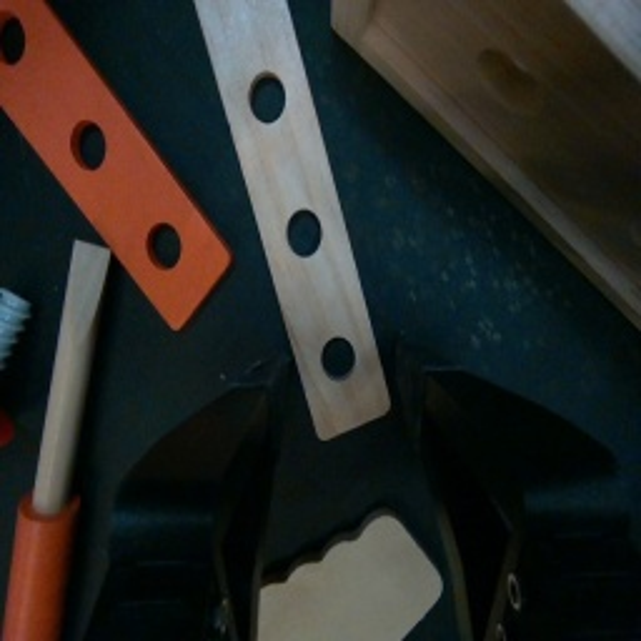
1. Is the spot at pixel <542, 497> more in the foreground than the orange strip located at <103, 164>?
yes
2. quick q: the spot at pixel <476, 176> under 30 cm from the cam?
yes
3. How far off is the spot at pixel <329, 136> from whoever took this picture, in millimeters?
135 mm
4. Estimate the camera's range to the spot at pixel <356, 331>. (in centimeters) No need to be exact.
14 cm
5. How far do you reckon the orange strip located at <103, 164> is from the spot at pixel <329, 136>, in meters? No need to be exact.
0.08 m
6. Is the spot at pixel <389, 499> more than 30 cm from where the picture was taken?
no
